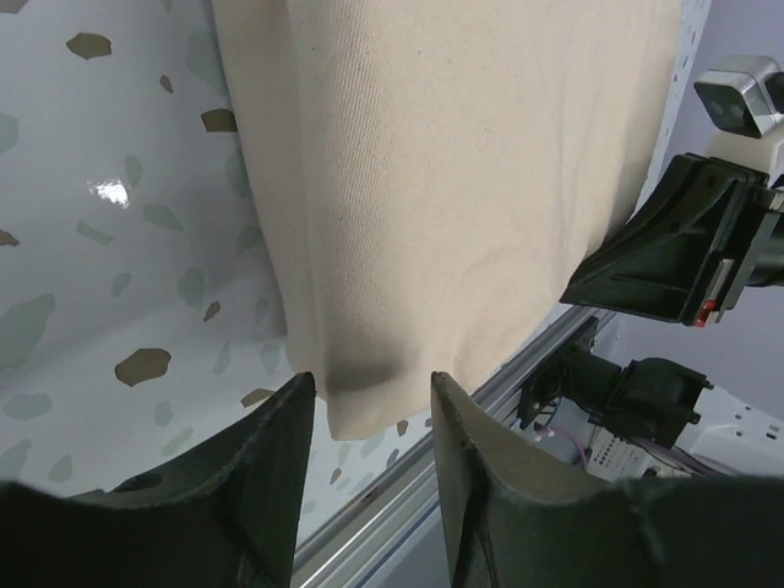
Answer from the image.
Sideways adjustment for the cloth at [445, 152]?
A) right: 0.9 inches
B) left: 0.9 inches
A)

